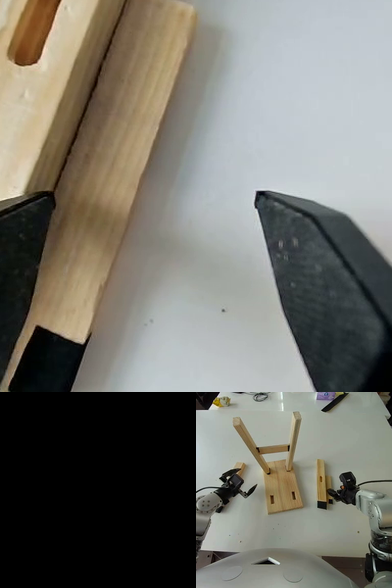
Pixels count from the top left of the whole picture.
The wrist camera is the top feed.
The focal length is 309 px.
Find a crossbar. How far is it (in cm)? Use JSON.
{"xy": [119, 155], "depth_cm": 10.8}
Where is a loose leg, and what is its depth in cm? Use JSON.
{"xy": [112, 134], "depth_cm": 10.9}
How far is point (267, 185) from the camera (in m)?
0.11
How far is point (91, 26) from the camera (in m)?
0.10
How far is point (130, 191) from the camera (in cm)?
10.6
